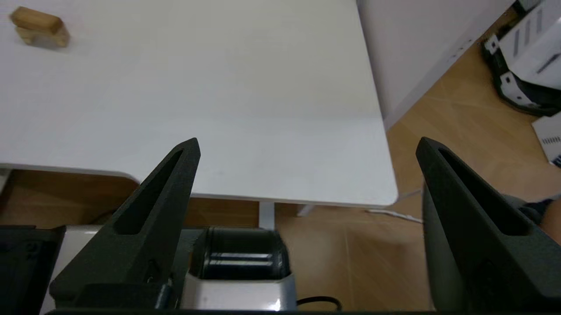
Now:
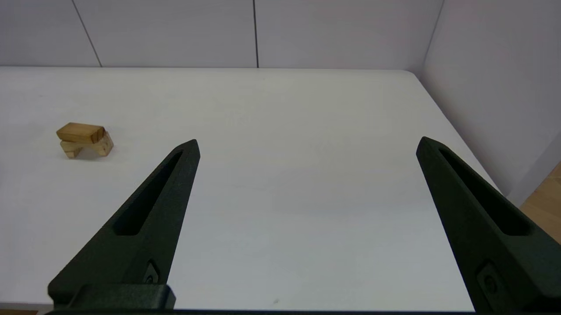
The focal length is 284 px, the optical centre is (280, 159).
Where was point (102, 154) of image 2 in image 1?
[61, 45]
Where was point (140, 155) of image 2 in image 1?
[100, 51]
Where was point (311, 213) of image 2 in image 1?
[243, 117]
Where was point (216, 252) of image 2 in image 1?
[174, 138]
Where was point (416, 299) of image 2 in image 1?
[298, 175]
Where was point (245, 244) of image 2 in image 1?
[194, 134]
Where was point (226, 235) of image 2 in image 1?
[181, 127]
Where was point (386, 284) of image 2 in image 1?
[283, 166]
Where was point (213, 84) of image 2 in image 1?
out of view
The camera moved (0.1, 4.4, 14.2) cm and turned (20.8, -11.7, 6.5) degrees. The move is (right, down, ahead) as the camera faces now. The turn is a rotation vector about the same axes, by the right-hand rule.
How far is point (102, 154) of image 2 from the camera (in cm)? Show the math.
In image 1: (61, 45)
Lens distortion: small
Without the rotation = (61, 45) rotated by (-20.8, 11.7, -6.5) degrees = (147, 178)
Parallax in x = 147 - 102 = 45 px
Pixels from centre = 147 - 280 = -133 px
Depth = (focal length * move right - pixels from centre * move ahead) / parallax = (284 * 0.1 - (-133) * 14.2) / 45 = (28.4 - (-1888.6)) / 45 = 1917 / 45 = 42.6 cm
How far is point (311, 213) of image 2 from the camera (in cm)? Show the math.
In image 1: (243, 117)
Lens distortion: small
Without the rotation = (243, 117) rotated by (-20.8, 11.7, -6.5) degrees = (303, 223)
Parallax in y = 223 - 213 = 10 px
Pixels from centre = 223 - 159 = 64 px
Depth = (focal length * move down - pixels from centre * move ahead) / parallax = (284 * 4.4 - 64 * 14.2) / 10 = (1249.6 - 908.8) / 10 = 340.8 / 10 = 34.1 cm
